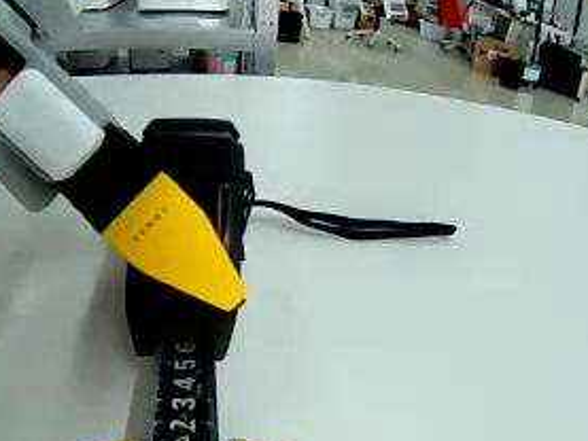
1. From the camera's point of view, is point (310, 56) more than 2 metres away? Return a boolean.
True
2. Depth reading at point (202, 408)?
0.128 metres.
3. the depth at point (412, 96)?
0.556 metres.
4. At what distance from the camera does point (32, 32) appear?
0.143 metres.
5. point (319, 107) further from lens than point (459, 66)
Return a boolean.
False
6. Point (143, 13) is how far from the camera?
1.060 metres.
